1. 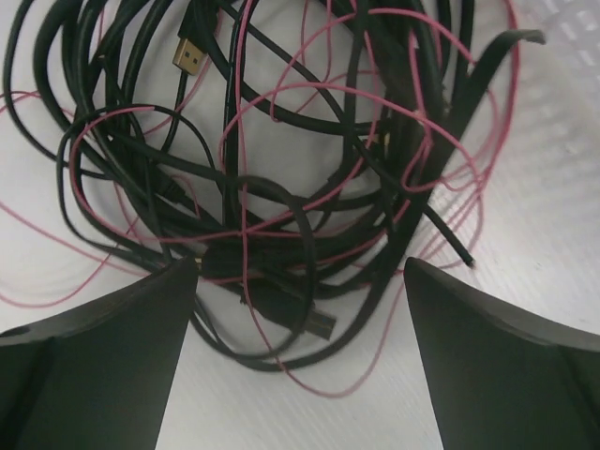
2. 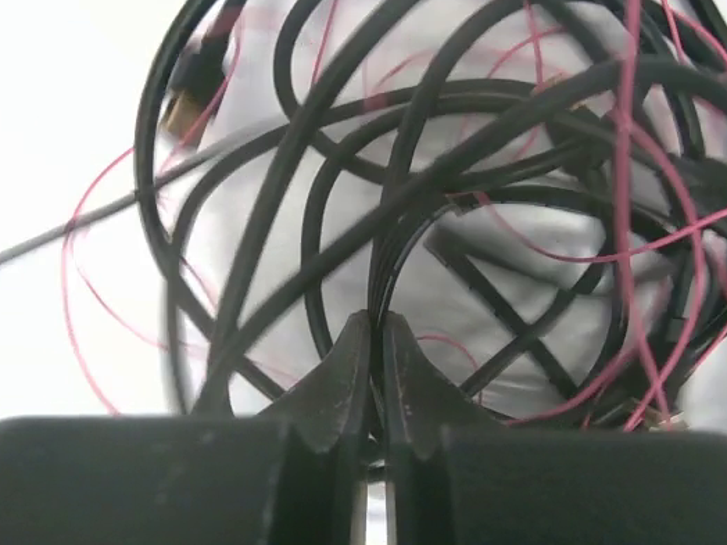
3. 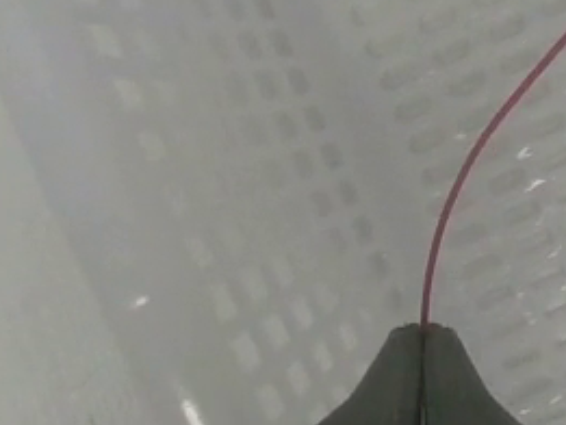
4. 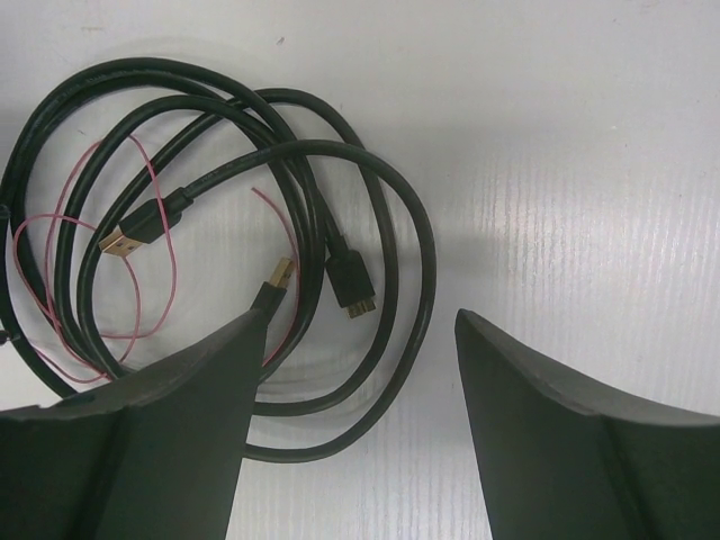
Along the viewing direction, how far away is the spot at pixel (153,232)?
17.4 centimetres.
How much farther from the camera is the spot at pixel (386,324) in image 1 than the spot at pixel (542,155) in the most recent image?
5.4 centimetres.
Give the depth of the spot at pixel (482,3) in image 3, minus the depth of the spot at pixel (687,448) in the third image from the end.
21.7 centimetres.
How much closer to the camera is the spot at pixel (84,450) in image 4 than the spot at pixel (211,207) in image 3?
16.7 centimetres.
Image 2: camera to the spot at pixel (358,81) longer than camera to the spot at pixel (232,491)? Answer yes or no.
Yes.
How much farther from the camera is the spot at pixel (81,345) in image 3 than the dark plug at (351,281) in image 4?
12.2 centimetres.
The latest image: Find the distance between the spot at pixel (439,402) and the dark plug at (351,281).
6.3 centimetres.
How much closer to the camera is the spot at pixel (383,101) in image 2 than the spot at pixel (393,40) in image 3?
5.4 centimetres.
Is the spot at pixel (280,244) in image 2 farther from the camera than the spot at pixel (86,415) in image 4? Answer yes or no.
Yes.
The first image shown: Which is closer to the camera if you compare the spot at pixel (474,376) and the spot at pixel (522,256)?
The spot at pixel (474,376).
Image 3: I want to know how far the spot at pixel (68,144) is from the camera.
19.1 centimetres.
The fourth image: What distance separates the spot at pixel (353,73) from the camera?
17.4 centimetres.
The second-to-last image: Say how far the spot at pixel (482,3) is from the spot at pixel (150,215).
11.9 centimetres.
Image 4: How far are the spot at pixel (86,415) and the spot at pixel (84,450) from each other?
0.9 centimetres.
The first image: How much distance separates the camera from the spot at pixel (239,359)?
21.5 centimetres.
